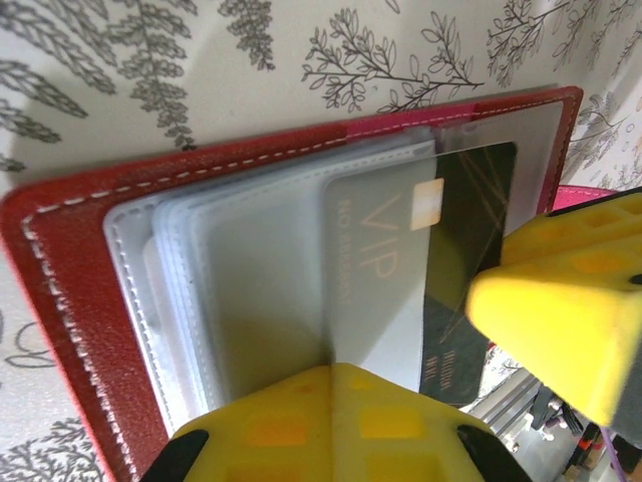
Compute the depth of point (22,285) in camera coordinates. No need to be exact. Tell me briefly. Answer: Around 52mm.
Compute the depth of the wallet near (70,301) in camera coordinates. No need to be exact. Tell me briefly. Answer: Around 56mm.
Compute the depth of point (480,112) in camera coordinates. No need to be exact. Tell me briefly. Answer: Around 105mm.
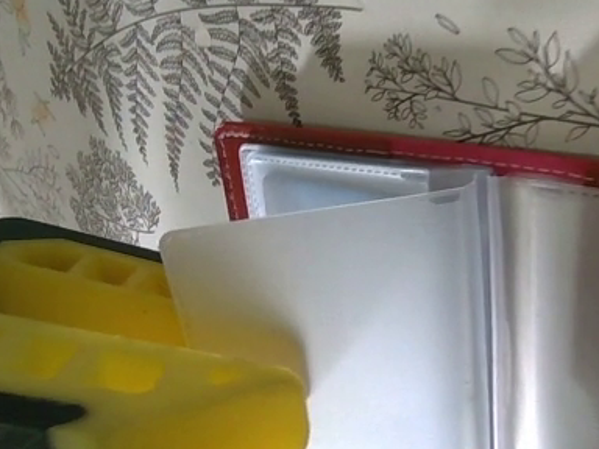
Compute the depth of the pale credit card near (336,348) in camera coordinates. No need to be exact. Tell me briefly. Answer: Around 114mm.
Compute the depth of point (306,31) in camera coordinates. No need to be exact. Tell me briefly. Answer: Around 139mm.
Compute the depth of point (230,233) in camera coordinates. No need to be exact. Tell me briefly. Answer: Around 108mm.
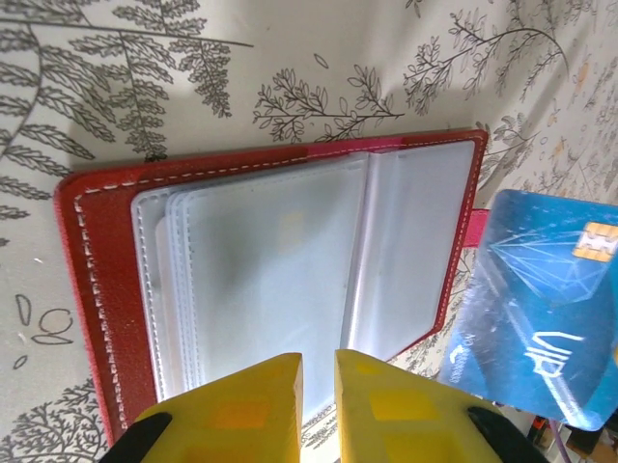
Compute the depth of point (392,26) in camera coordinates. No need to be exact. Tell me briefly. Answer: Around 110mm.
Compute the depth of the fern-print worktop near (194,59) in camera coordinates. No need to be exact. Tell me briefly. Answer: Around 76mm.
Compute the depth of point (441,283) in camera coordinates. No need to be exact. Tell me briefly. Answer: Around 179mm.
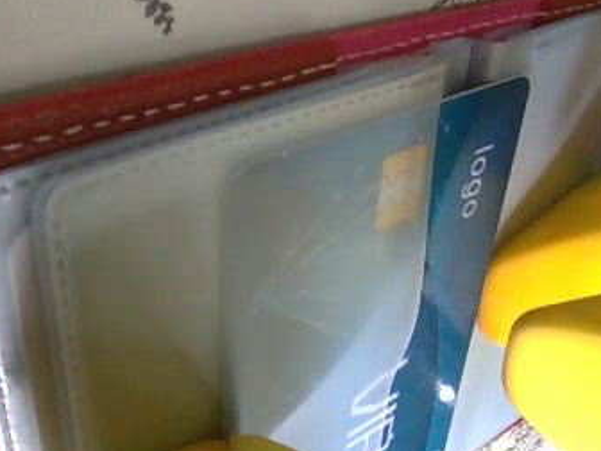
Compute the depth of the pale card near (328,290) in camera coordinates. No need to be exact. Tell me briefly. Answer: Around 93mm.
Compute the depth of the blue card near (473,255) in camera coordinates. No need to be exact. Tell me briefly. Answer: Around 116mm.
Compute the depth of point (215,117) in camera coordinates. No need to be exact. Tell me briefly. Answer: Around 72mm.
